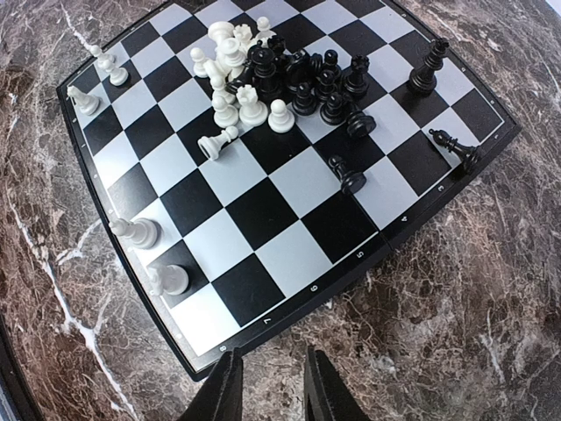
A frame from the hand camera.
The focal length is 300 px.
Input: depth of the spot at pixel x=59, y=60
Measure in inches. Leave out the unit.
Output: 9.8
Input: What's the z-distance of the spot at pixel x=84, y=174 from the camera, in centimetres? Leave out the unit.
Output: 19.4
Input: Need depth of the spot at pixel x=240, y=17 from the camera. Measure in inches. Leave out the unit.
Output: 8.0
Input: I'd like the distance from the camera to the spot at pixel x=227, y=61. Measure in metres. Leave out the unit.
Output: 0.163
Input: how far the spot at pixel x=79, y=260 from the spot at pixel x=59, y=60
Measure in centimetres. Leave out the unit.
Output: 23.2
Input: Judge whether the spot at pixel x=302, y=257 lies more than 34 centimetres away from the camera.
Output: No.
